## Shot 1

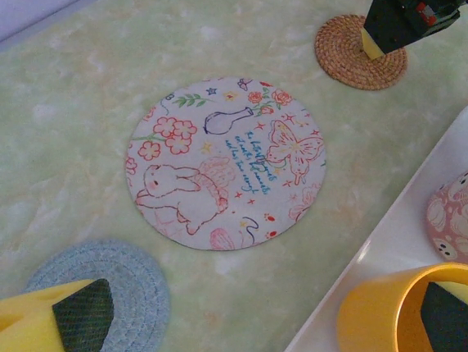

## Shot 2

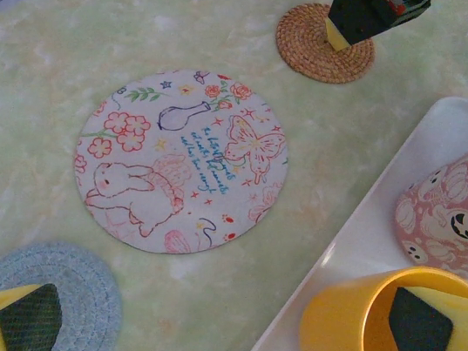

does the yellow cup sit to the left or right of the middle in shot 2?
right
